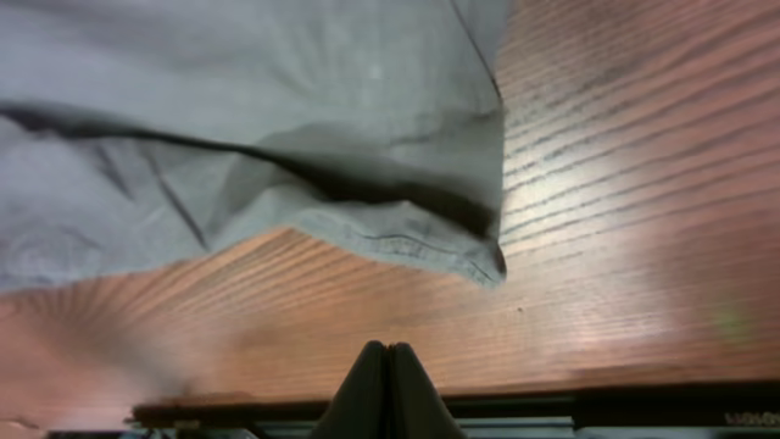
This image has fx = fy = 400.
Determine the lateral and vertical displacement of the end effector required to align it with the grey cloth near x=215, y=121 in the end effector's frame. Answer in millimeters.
left by 80 mm, up by 36 mm
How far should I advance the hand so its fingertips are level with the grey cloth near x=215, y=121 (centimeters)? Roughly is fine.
11 cm
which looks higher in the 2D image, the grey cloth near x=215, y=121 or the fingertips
the grey cloth near x=215, y=121
